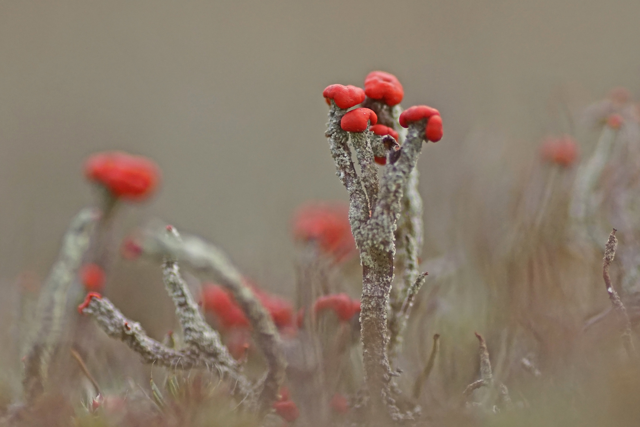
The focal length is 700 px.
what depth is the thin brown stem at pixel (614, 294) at Around 5.0 centimeters
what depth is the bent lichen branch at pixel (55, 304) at Around 6.6 centimeters
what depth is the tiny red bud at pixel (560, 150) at Around 8.7 centimeters
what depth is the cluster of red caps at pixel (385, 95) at Around 5.4 centimeters
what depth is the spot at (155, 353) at Around 5.5 centimeters
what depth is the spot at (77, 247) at Around 7.0 centimeters
